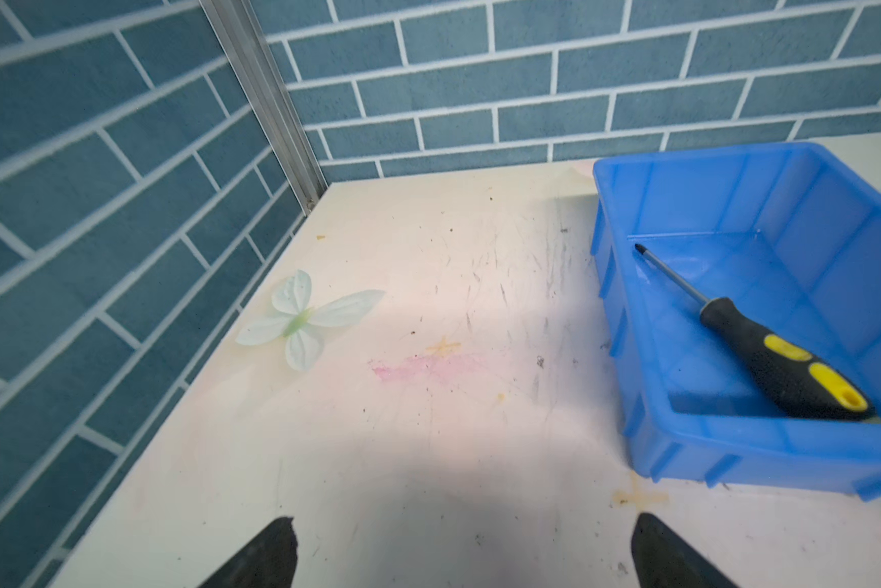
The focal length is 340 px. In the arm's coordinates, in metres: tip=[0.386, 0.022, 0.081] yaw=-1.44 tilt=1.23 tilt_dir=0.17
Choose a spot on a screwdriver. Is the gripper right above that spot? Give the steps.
Screwdriver: pixel (776, 362)
Going straight down, the gripper lands at: (490, 560)
Error right in the image ≈ 0.148 m
Error up in the image ≈ 0.069 m
Image right, in the arm's axes = (cos(yaw), sin(yaw)) = (cos(-1.44), sin(-1.44)) = (0.130, -0.991)
Image up, in the arm's axes = (-sin(yaw), cos(yaw)) = (0.991, 0.130)
Move = error right · image right + error up · image up = 0.148 · (0.130, -0.991) + 0.069 · (0.991, 0.130) = (0.088, -0.138) m
New position = tip + move = (0.386, 0.022) + (0.088, -0.138) = (0.474, -0.116) m
Distance to move = √(0.088² + (-0.138)²) = 0.164 m
Lined up (within 0.02 m)? 0.164 ≥ 0.02, so no
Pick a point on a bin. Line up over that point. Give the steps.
Bin: pixel (776, 459)
Going straight down, the gripper lands at: (490, 560)
Error right in the image ≈ 0.103 m
Error up in the image ≈ 0.016 m
Image right, in the arm's axes = (cos(yaw), sin(yaw)) = (cos(-1.44), sin(-1.44)) = (0.130, -0.991)
Image up, in the arm's axes = (-sin(yaw), cos(yaw)) = (0.991, 0.130)
Move = error right · image right + error up · image up = 0.103 · (0.130, -0.991) + 0.016 · (0.991, 0.130) = (0.029, -0.100) m
New position = tip + move = (0.386, 0.022) + (0.029, -0.100) = (0.415, -0.078) m
Distance to move = √(0.029² + (-0.100)²) = 0.104 m
Lined up to begin with (within 0.02 m)? 0.104 ≥ 0.02, so no
